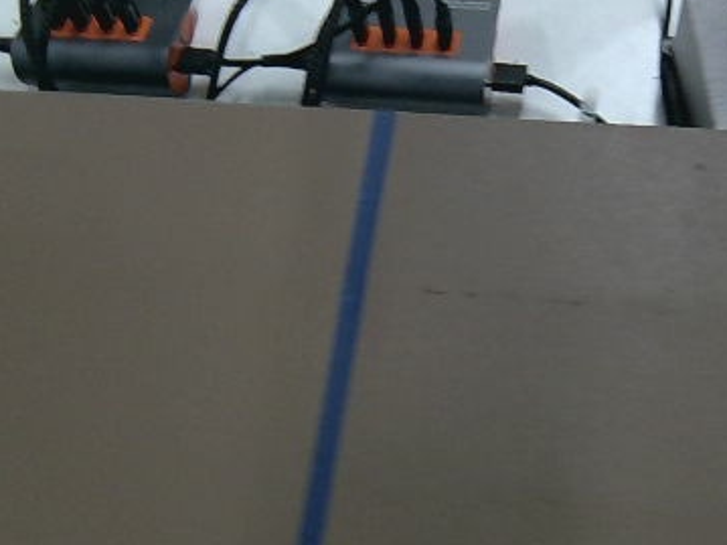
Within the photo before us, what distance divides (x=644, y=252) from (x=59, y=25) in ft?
1.13

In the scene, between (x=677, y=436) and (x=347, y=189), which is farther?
(x=347, y=189)

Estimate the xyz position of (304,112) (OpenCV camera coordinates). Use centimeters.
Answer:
(-2.5, -6.9, 41.9)

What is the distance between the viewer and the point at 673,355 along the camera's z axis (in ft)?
1.17

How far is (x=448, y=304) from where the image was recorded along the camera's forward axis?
38.0cm

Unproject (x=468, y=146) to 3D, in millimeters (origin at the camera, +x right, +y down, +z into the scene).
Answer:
(45, -53, 397)

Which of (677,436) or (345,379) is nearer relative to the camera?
(677,436)

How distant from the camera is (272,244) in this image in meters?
0.40

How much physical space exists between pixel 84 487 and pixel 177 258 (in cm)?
10.3

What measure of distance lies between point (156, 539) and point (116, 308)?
99 mm

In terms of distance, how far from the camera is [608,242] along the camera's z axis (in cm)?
37.4

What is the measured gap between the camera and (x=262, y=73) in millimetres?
541

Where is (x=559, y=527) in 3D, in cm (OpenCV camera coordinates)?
(7.5, 9.7, 34.7)

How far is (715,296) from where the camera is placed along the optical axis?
359 millimetres

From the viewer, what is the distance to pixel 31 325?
418 millimetres

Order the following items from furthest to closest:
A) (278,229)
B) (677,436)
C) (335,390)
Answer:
(278,229)
(335,390)
(677,436)

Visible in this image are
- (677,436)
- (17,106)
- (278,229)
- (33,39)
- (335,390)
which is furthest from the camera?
(33,39)

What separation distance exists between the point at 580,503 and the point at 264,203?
0.18 metres

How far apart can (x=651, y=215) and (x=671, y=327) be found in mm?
47

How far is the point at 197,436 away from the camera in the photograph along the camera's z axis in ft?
1.27

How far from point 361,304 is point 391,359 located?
0.03 m

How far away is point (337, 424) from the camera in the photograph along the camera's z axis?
14.83 inches

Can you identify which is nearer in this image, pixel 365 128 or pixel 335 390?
pixel 335 390
